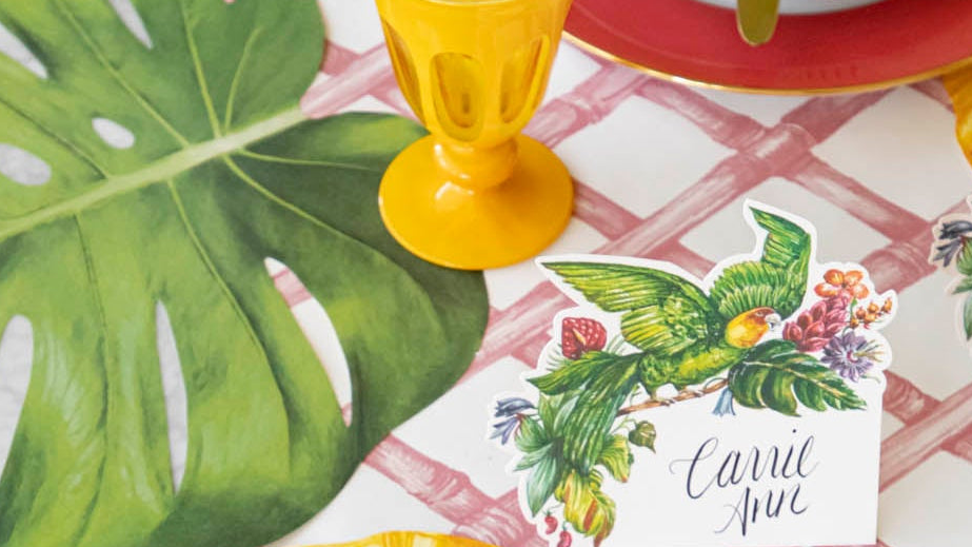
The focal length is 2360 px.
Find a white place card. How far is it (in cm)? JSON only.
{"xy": [706, 402], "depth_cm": 74.8}
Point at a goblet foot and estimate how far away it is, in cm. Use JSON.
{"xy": [475, 208], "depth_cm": 78.8}
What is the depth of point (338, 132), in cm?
82.2
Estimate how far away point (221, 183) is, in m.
0.81
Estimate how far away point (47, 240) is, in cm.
80.5
